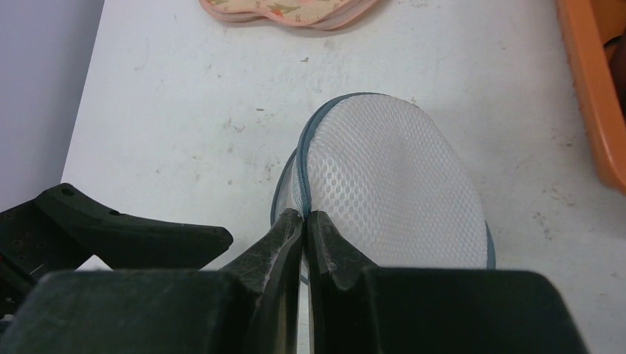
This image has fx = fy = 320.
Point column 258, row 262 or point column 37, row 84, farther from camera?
point column 37, row 84
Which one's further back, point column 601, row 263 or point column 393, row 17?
point column 393, row 17
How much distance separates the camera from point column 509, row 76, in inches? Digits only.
13.6
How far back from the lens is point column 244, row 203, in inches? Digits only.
17.1
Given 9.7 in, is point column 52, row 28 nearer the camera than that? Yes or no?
No.
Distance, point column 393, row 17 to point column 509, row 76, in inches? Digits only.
6.2
